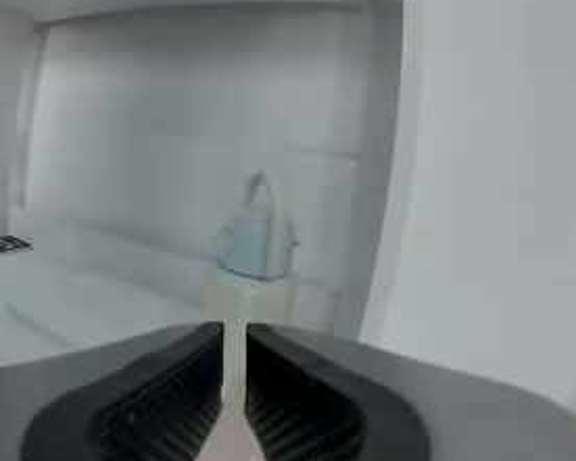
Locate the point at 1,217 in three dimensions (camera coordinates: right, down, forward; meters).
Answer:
(-0.618, -0.004, 0.517)

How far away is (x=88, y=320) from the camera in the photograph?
0.376 metres

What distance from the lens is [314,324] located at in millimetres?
500

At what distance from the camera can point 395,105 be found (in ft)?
0.705

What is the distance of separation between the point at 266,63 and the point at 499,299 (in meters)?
0.518

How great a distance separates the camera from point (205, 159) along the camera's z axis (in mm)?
493

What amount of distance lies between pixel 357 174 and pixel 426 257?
15.6 centimetres

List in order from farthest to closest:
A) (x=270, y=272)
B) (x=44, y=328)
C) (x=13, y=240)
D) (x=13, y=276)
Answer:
(x=13, y=240), (x=13, y=276), (x=44, y=328), (x=270, y=272)

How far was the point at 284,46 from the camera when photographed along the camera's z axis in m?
0.448

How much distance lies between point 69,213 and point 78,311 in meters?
0.264

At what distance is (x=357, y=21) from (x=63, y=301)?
24.57 inches

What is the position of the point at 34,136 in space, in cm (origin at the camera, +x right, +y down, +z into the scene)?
(-55.6, -19.3, 53.4)

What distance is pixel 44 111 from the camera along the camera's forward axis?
521 millimetres

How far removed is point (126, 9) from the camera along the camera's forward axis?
44.0 cm

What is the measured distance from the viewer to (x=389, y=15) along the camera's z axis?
0.811ft

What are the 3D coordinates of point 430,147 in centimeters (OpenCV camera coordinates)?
(20.3, -11.1, 42.1)

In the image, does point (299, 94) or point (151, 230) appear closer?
point (299, 94)

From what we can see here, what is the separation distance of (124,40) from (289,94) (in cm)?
34.6

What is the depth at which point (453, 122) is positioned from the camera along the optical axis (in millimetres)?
412

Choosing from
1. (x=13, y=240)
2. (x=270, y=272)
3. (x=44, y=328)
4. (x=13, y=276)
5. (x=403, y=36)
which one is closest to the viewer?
(x=403, y=36)

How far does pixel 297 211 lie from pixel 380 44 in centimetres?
26.6

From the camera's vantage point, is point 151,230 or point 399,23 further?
point 151,230

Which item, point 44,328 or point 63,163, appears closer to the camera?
point 44,328
